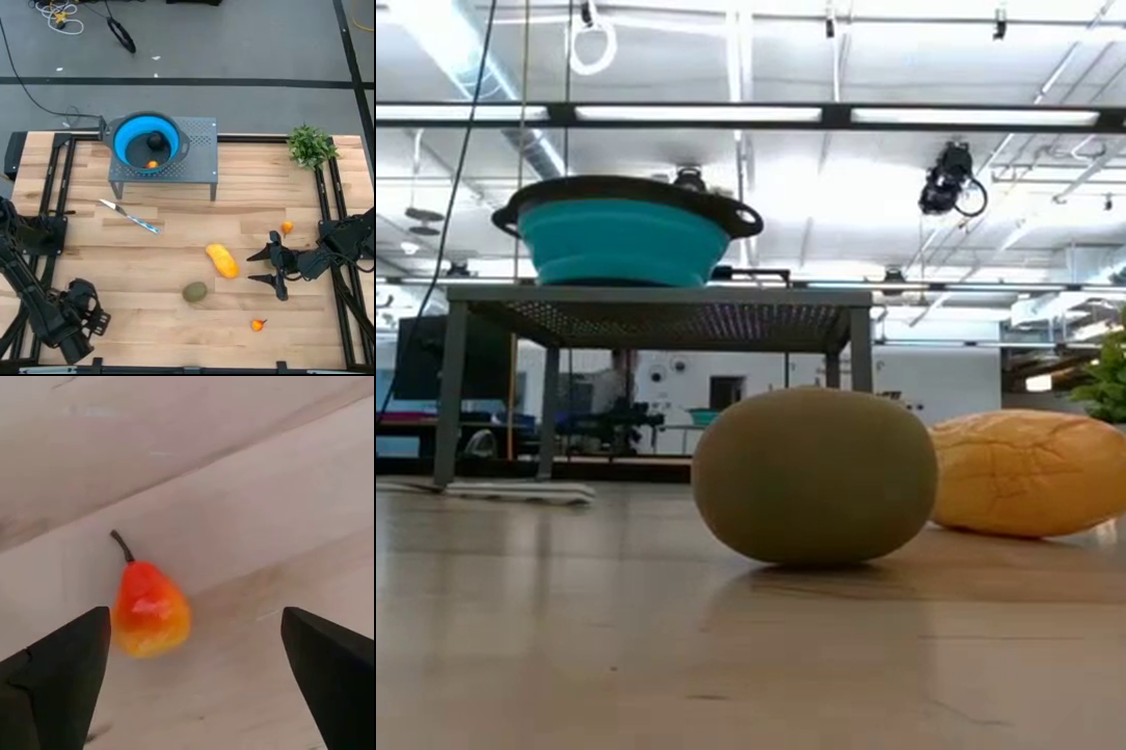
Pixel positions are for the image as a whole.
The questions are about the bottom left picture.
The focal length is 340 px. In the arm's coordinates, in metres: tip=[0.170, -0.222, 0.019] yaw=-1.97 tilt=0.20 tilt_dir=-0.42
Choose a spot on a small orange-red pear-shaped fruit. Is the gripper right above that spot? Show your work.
Small orange-red pear-shaped fruit: at (148, 610)
Going straight down, the gripper lands at: (191, 599)
Error right in the image: about -0.016 m
Error up in the image: about 0.003 m
Image right, in the arm's axes = (cos(yaw), sin(yaw)) = (cos(-1.97), sin(-1.97)) = (-0.389, -0.921)
Image up, in the arm's axes = (-sin(yaw), cos(yaw)) = (0.921, -0.389)
Move = error right * image right + error up * image up = -0.016 * (-0.389, -0.921) + 0.003 * (0.921, -0.389) = (0.009, 0.014) m
New position = tip + move = (0.170, -0.222) + (0.009, 0.014) = (0.179, -0.208) m
Length of the move = sqrt(0.009^2 + 0.014^2) = 0.017 m
Lined up (within 0.02 m)? 0.017 < 0.02, so yes
